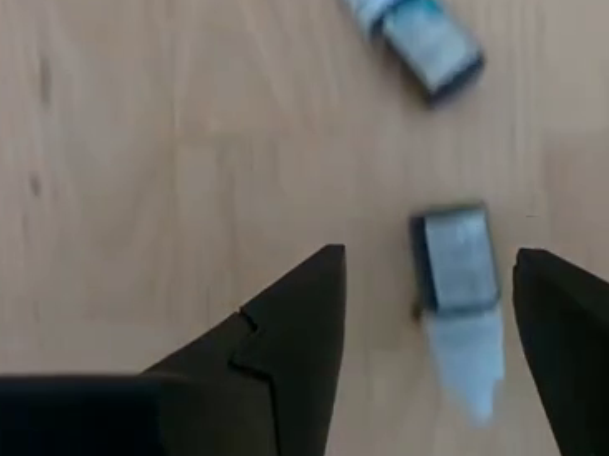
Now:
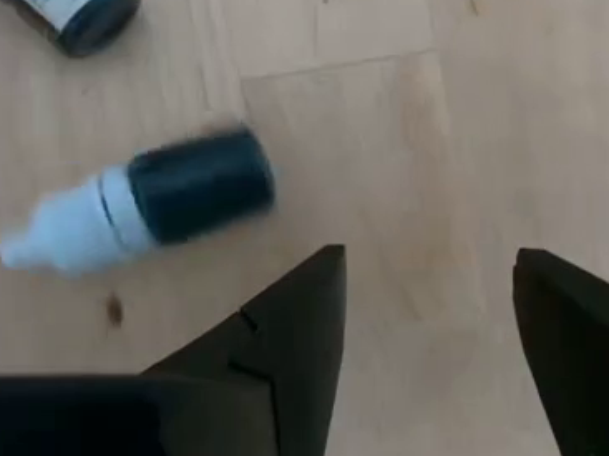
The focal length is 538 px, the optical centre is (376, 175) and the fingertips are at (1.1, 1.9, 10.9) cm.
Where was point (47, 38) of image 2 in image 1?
[417, 96]
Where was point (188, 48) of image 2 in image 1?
[507, 111]
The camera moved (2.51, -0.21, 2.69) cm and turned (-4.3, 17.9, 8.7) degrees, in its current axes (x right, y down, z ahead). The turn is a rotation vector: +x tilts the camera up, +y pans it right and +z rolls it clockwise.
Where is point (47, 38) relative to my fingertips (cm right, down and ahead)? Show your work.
Match in image 1: (417, 96)
Lens distortion: small
Corrected for the turn = (417, 96) rotated by (4.3, -17.9, -8.7) degrees = (230, 59)
Shift in x = 230 - 47 = 183 px
Pixels from centre = 230 - 376 = -146 px
Depth = (focal length × move right - pixels from centre × move ahead) / shift = (538 × 2.51 - (-146) × 2.69) / 183 = (1350.38 - (-392.74)) / 183 = 1743.12 / 183 = 9.5 cm
Right of the camera = (x - centre x) × depth / focal length = (47 - 376) × 9.5 / 538 = -5.8 cm
Down from the camera = (y - centre y) × depth / focal length = (38 - 175) × 9.5 / 538 = -2.4 cm
Offset = (right, down, depth) - fingertips = (-5.8, -2.4, 9.5) - (1.1, 1.9, 10.9) = (-6.9, -4.3, -1.4) cm
Would closing now pinch that exact spot? no
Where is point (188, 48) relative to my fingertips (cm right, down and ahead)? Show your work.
Match in image 1: (507, 111)
Lens distortion: small
Corrected for the turn = (507, 111) rotated by (4.3, -17.9, -8.7) degrees = (323, 65)
Shift in x = 323 - 188 = 135 px
Pixels from centre = 323 - 376 = -53 px
Depth = (focal length × move right - pixels from centre × move ahead) / shift = (538 × 2.51 - (-53) × 2.69) / 135 = (1350.38 - (-142.57)) / 135 = 1492.95 / 135 = 11.1 cm
Right of the camera = (x - centre x) × depth / focal length = (188 - 376) × 11.1 / 538 = -3.9 cm
Down from the camera = (y - centre y) × depth / focal length = (48 - 175) × 11.1 / 538 = -2.6 cm
Offset = (right, down, depth) - fingertips = (-3.9, -2.6, 11.1) - (1.1, 1.9, 10.9) = (-5.0, -4.5, 0.2) cm
Would closing now pinch that exact spot? no
